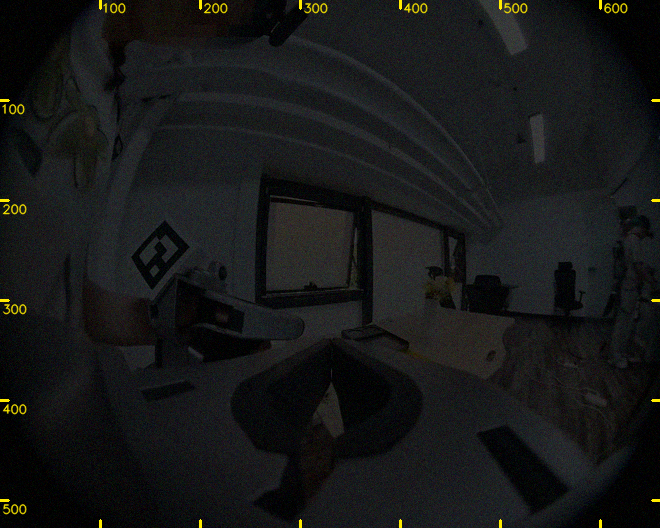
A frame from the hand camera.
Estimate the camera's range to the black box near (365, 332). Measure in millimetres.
It's 708 mm away.
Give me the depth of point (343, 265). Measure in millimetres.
Point (343, 265) sits about 1527 mm away.
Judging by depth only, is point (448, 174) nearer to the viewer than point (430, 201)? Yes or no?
yes
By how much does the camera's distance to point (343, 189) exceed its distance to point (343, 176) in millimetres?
180 mm behind.
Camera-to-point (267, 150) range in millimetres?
766 mm, roughly.
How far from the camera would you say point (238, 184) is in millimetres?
Approximately 698 mm.
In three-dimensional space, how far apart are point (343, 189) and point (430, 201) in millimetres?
Best guess: 1084 mm.
